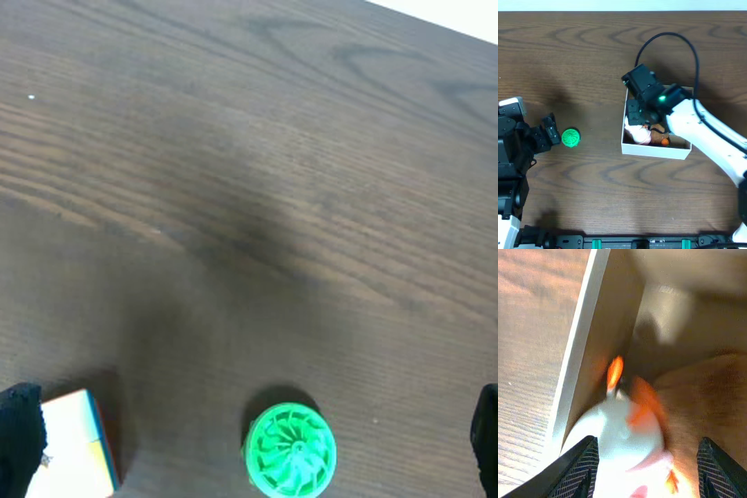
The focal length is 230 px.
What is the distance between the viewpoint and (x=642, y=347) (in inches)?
7.34

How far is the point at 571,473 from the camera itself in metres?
0.07

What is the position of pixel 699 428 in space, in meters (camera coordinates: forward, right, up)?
(0.112, 0.040, -0.028)

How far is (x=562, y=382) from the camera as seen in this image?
0.10 metres

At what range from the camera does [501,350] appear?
0.22 m

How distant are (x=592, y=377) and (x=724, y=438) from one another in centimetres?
7.4

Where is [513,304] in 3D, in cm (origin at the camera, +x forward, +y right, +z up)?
(21.1, -9.7, 6.2)

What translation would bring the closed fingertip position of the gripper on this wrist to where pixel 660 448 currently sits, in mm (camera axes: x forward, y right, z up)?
(16, 10, -3)

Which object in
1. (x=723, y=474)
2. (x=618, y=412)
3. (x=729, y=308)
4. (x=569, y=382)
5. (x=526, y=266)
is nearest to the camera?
(x=723, y=474)

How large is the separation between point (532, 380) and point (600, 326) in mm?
135

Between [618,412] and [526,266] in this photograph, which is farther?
[526,266]

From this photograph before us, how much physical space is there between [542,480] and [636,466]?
0.189 ft

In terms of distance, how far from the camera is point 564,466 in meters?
0.07

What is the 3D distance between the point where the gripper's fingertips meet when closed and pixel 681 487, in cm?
3.7

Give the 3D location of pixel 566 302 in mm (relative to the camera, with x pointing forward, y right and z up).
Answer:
(199, -47, 61)

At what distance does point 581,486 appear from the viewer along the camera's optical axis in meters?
0.08

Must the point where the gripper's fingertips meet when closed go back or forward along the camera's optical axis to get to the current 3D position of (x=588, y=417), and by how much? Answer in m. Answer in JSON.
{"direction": "forward", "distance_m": 0.018}

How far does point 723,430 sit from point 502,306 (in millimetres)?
210

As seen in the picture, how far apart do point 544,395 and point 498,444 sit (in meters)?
0.07

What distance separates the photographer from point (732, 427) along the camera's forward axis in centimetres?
11.0

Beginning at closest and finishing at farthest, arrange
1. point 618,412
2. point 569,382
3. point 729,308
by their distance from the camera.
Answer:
point 569,382
point 618,412
point 729,308

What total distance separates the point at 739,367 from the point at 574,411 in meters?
0.09

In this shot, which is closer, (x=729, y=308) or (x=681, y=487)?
(x=681, y=487)

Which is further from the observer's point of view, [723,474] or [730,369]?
[730,369]

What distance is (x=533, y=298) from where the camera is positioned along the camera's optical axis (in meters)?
0.20

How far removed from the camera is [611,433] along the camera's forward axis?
0.358 ft

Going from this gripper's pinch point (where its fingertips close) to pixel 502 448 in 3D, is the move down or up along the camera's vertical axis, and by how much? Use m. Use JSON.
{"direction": "down", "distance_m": 0.038}
